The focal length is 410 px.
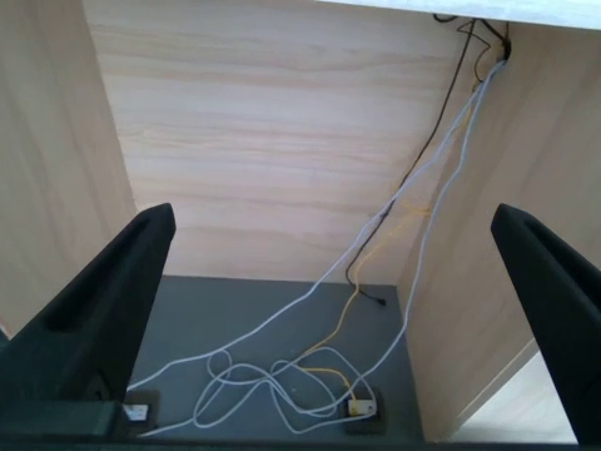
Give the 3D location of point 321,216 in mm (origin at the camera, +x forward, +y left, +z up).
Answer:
(1081, -54, 21)

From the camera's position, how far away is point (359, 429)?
39.82 inches

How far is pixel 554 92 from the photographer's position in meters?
0.628

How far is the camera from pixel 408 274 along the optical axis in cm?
117.7

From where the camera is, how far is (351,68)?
0.815 meters

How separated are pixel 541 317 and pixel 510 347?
0.676 m

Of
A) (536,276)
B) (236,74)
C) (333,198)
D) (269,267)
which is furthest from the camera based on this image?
(269,267)

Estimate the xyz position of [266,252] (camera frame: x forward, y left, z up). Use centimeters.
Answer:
(117.4, 9.4, -7.8)

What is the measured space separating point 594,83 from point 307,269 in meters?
0.825

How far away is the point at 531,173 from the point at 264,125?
20.27 inches

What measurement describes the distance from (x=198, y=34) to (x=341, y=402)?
34.44 inches

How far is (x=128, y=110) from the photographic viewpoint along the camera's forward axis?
2.879 feet

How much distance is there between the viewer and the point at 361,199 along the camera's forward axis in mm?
1043

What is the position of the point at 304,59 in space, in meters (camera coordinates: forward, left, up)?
(0.804, -0.009, 0.311)

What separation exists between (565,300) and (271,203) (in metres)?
0.966

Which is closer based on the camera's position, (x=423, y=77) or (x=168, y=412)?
(x=423, y=77)

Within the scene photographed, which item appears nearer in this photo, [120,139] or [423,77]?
[423,77]

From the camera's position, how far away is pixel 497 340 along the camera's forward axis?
72.7 centimetres

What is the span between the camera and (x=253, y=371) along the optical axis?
1.069m

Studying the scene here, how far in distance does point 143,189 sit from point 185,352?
425 millimetres

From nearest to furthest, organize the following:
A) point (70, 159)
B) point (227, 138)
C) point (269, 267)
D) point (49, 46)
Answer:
point (49, 46) → point (70, 159) → point (227, 138) → point (269, 267)

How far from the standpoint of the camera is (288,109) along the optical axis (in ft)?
2.871
